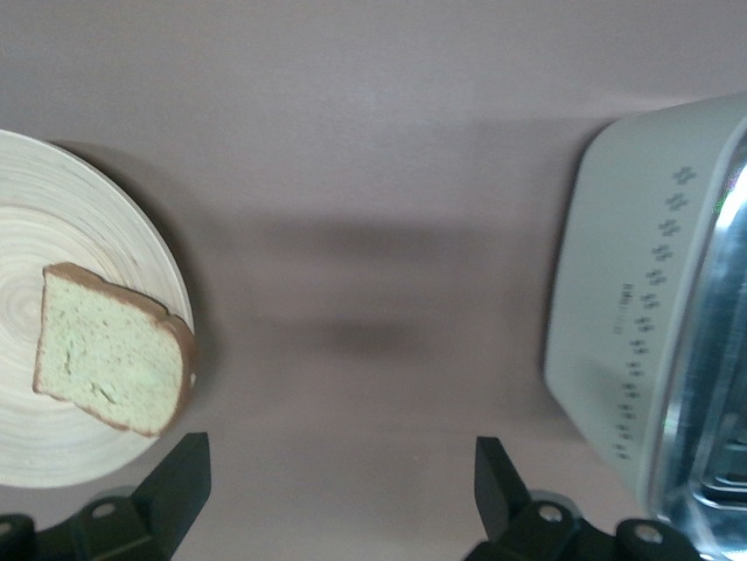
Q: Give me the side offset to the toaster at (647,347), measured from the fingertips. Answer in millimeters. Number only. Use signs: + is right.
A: 155
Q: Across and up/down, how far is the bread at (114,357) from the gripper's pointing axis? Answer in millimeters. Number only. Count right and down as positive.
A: (-199, 23)
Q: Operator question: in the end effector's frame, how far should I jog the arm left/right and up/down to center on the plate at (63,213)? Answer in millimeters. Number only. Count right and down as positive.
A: (-240, -92)
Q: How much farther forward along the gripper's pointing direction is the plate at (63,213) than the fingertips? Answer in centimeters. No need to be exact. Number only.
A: 21
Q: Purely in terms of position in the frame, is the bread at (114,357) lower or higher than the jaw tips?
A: higher
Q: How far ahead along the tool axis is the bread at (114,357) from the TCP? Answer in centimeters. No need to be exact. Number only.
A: 20
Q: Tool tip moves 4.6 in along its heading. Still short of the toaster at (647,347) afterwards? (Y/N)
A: N
